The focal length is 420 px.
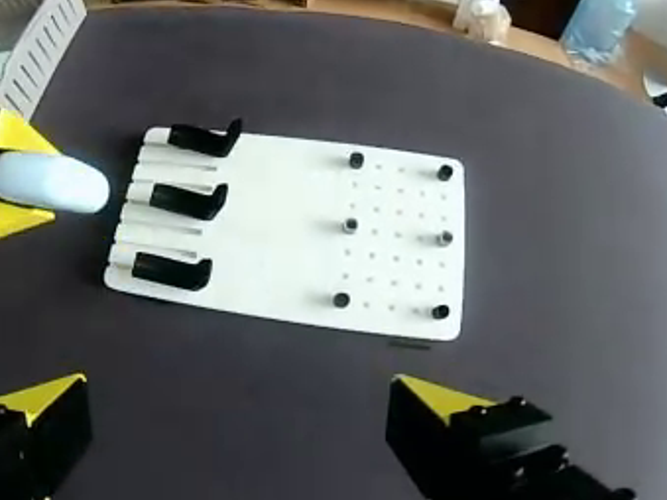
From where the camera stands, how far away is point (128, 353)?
306 mm

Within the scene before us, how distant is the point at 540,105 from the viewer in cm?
40.4

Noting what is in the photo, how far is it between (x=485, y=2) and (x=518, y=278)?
53.20 inches

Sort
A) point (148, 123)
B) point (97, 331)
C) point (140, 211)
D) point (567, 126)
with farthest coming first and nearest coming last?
1. point (567, 126)
2. point (148, 123)
3. point (140, 211)
4. point (97, 331)

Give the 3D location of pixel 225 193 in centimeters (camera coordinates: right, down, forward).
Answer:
(-8.1, -4.2, 30.3)

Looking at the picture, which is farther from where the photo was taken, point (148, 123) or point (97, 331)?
point (148, 123)

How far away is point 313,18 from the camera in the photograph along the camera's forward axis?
42.1cm

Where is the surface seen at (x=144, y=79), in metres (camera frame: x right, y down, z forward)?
(-0.196, -0.185, 0.386)

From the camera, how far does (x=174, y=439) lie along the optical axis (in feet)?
0.947

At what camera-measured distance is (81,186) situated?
148mm

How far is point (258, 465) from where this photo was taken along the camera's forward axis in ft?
0.947

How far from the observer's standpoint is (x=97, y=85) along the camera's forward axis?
0.383 metres

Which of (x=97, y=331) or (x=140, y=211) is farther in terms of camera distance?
(x=140, y=211)

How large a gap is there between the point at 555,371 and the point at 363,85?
0.325 metres

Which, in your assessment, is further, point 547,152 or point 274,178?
point 547,152

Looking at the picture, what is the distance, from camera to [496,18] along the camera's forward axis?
1.278 m

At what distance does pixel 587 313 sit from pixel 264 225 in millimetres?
311

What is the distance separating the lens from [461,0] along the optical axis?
1.278 metres

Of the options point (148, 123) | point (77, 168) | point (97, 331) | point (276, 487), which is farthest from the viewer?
point (148, 123)

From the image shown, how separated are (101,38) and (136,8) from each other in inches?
2.46

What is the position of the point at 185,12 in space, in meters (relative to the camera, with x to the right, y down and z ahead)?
(-0.166, -0.288, 0.420)

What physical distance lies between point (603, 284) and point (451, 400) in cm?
35.1

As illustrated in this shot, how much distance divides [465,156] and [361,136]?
10.2 cm
